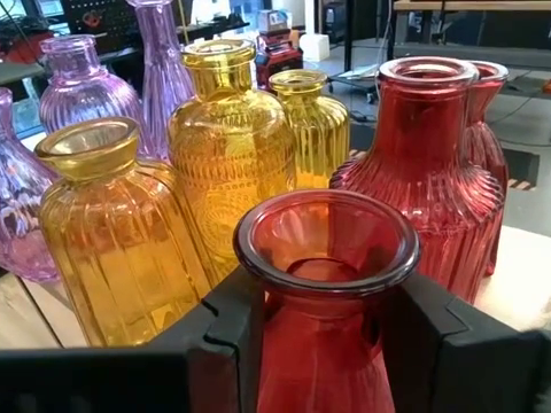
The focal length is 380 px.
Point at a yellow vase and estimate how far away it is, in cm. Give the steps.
Location: (125, 246)
Edges: (53, 256), (185, 202)
Size in the image = √((185 − 53)² + (256 − 202)²) = 143 px
Actual size ≈ 5.2 cm
Distance from the camera = focal length × actual size ÷ size in the image = 380 × 5.2 ÷ 143 = 13.8 cm
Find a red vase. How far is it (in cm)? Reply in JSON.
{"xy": [326, 244], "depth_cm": 10.8}
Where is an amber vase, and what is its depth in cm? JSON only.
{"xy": [232, 138], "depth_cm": 16.7}
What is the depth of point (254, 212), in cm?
9.9
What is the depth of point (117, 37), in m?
1.91
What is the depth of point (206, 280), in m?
0.17
